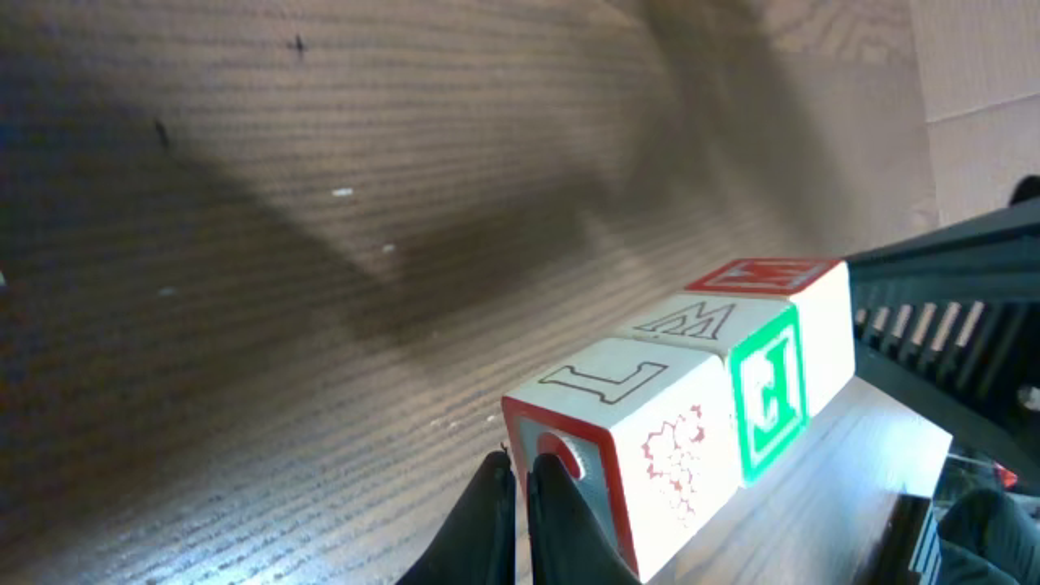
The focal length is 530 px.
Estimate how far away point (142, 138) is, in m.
0.103
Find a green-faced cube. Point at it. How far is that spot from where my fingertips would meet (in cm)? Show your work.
Where the fingertips would meet: pixel (518, 480), depth ≈ 9.5 cm
Green-faced cube: pixel (745, 330), depth ≈ 10.5 cm
Forward = object depth - fingertip depth = 10.5 - 9.5 = 1.0 cm
Right of the fingertips ≈ 4.5 cm
Down from the fingertips ≈ -2.6 cm
Straight-line distance = sqrt(forward^2 + right^2 + down^2) = sqrt(1.0^2 + 4.5^2 + (-2.6)^2) = 5.3 cm
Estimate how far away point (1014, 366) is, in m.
0.132
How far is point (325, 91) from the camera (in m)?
0.129
